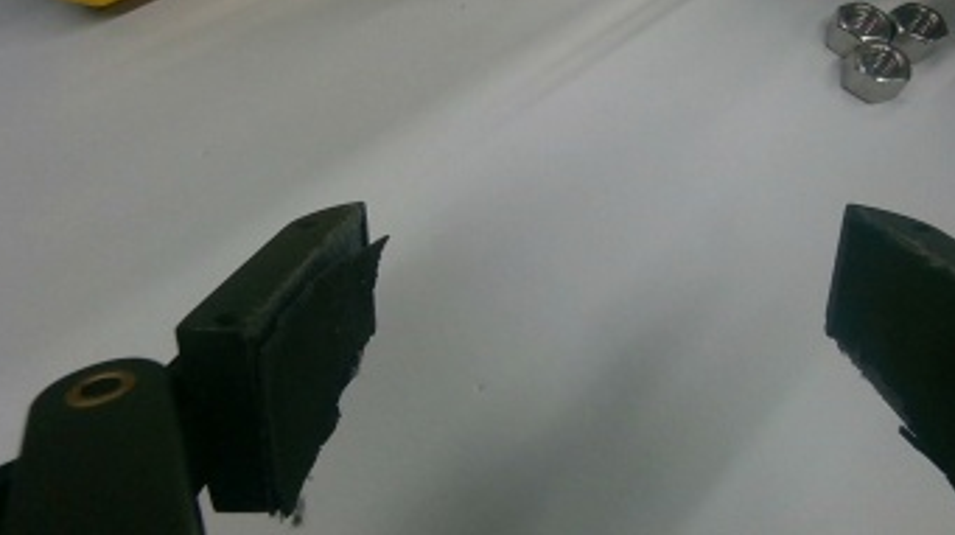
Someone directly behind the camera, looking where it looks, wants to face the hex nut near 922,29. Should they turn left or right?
right

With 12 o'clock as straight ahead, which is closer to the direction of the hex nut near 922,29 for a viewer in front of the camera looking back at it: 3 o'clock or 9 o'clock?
9 o'clock

